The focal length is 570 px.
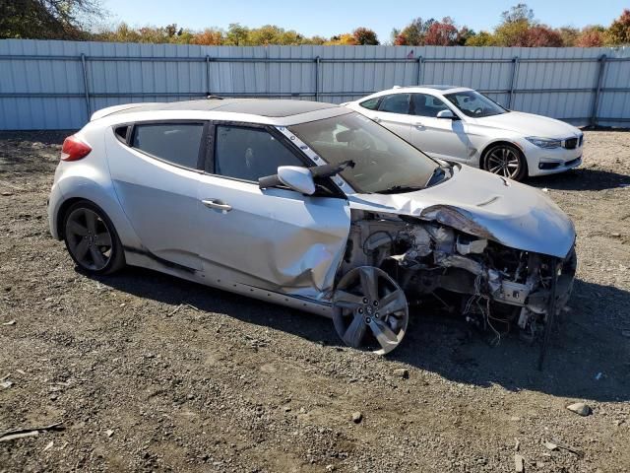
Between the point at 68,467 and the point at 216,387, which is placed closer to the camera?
the point at 68,467

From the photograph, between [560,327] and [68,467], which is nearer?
[68,467]

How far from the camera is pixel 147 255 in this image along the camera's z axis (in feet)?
16.3

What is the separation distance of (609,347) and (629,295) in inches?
45.0

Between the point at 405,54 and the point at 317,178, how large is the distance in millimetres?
13463

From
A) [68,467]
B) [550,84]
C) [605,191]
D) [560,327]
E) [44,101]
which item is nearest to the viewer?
[68,467]

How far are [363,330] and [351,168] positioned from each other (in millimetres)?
1201

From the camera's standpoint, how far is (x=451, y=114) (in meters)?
9.80

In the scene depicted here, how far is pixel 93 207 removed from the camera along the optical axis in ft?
16.9

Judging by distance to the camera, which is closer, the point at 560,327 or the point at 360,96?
the point at 560,327

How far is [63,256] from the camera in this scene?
5.93 metres

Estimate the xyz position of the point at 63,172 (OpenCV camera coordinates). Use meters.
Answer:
(-2.33, -0.59, 5.29)

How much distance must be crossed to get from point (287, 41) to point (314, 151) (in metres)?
42.2

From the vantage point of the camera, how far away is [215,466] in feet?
9.71

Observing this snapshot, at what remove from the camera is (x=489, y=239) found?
3.82 meters

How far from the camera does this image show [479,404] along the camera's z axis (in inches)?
138

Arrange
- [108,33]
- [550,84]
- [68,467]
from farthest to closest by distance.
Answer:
[108,33] → [550,84] → [68,467]

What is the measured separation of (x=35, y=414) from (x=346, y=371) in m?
1.93

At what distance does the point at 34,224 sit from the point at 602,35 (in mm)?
42345

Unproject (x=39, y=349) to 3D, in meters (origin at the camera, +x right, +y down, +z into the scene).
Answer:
(-1.99, 0.81, 4.12)

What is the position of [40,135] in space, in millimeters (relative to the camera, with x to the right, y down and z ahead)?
(-6791, -2499, 14133)

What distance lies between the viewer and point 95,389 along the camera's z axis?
3623 mm

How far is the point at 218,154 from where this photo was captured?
15.0ft
